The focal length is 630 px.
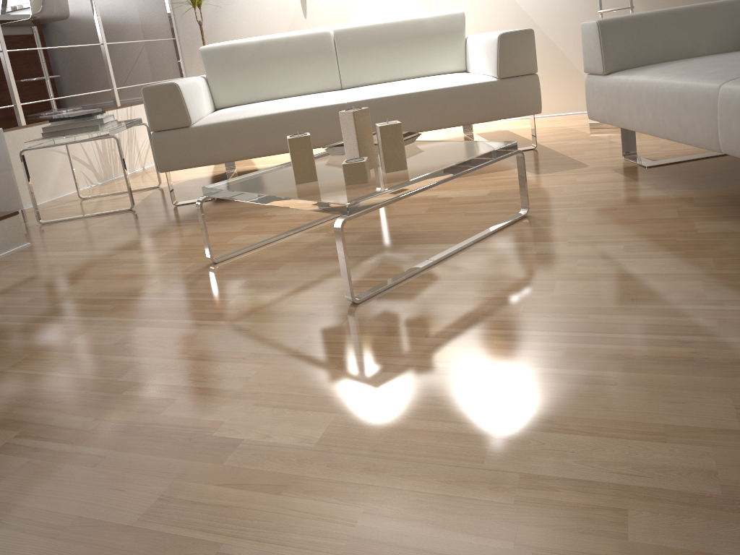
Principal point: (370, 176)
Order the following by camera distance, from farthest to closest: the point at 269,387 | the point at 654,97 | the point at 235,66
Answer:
the point at 235,66, the point at 654,97, the point at 269,387

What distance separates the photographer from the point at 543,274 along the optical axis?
1564mm

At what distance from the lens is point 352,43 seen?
341 cm

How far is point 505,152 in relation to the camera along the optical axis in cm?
195

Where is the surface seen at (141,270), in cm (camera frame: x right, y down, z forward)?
(-75, 31, 208)

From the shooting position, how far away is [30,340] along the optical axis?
1.63m

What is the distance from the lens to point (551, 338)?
1245 mm

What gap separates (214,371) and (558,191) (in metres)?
1.44

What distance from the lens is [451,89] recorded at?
9.38 ft

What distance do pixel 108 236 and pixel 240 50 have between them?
1.27 m

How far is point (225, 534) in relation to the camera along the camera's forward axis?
86cm

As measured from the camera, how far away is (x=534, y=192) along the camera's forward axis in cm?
231

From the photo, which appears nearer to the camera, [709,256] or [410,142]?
[709,256]

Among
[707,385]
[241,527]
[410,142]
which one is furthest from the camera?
[410,142]

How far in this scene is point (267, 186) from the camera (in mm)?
1862

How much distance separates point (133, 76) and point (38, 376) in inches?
160

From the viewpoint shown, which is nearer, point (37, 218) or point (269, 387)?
point (269, 387)

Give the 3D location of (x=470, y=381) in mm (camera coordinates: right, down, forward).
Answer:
(180, 369, 1135)

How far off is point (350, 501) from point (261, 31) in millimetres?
4083

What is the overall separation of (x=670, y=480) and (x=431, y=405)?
0.38m

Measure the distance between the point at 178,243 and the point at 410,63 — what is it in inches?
65.5

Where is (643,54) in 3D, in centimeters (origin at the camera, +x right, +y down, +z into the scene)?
(101, -45, 234)

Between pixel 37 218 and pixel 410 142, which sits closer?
pixel 410 142
